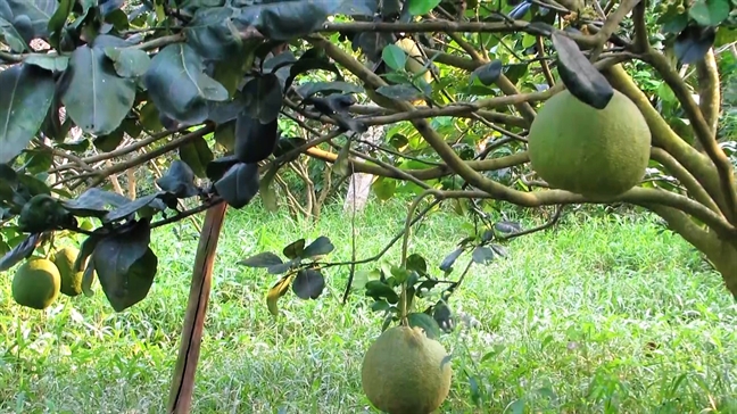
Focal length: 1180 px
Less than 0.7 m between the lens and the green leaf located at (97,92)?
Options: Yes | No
No
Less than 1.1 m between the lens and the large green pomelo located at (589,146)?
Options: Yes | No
No
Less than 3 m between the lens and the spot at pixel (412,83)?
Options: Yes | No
Yes
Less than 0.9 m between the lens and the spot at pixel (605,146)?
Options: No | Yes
No
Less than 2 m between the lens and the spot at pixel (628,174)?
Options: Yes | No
Yes
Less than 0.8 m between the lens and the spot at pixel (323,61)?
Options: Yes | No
No
